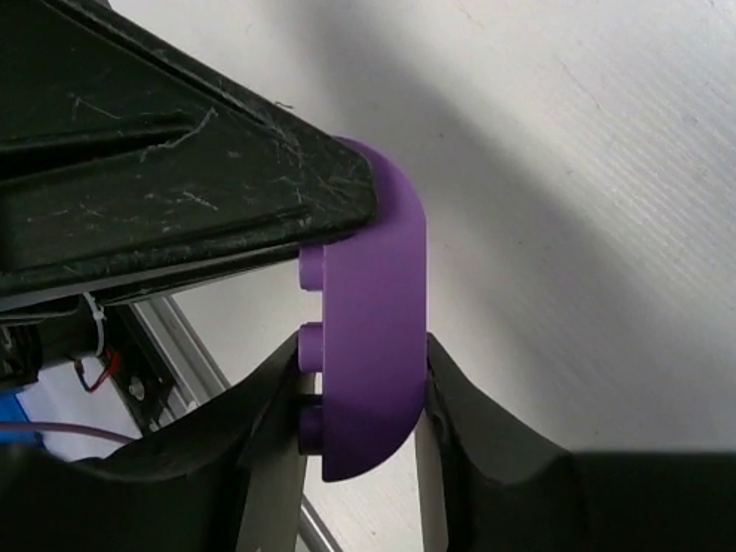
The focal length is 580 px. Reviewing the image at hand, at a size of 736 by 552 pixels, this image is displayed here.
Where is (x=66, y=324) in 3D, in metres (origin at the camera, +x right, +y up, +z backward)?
(-0.236, -0.038, -0.460)

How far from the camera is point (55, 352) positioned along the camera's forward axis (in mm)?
455

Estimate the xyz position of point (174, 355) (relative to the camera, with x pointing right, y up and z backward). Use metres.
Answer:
(-0.149, -0.061, -0.451)

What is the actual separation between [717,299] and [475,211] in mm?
97

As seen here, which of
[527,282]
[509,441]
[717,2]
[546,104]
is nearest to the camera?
[509,441]

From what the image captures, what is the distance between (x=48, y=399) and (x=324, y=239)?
0.69 metres

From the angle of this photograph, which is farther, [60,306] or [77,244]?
[60,306]

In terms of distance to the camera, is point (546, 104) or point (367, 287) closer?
point (367, 287)

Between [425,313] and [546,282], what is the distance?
0.13 m

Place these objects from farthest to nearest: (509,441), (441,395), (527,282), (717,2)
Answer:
(527,282) > (717,2) > (441,395) > (509,441)

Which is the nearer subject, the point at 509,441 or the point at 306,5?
the point at 509,441

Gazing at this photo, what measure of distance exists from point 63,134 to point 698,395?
0.21 meters

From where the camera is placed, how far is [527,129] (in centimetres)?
22.2

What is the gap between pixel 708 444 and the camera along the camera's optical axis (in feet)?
0.66

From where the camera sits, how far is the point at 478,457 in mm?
72

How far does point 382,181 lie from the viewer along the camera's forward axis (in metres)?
0.11

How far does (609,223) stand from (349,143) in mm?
135

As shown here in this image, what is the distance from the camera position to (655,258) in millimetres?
200

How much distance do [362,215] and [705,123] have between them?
0.14 meters

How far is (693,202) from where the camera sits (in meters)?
0.19

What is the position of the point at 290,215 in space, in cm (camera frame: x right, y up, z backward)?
(-1.4, 1.0, -10.2)

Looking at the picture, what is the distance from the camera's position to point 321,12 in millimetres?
280

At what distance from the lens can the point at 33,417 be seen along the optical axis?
72.8cm
